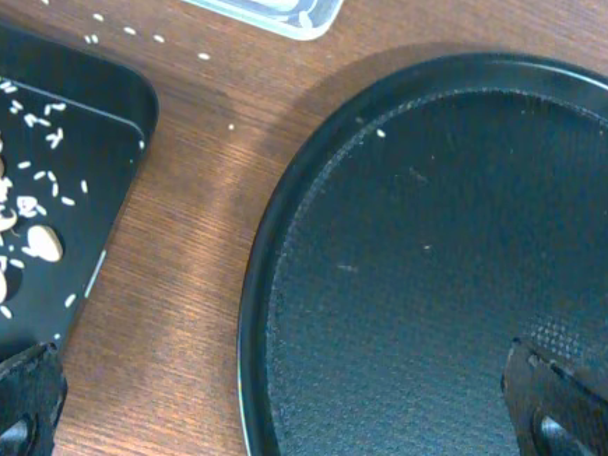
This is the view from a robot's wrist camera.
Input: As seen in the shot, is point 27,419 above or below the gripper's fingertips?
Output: below
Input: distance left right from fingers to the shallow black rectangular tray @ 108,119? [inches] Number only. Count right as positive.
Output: -3.9
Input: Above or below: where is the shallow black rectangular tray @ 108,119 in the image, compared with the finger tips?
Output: above
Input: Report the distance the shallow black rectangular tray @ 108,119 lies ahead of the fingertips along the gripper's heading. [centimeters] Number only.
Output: 17.5
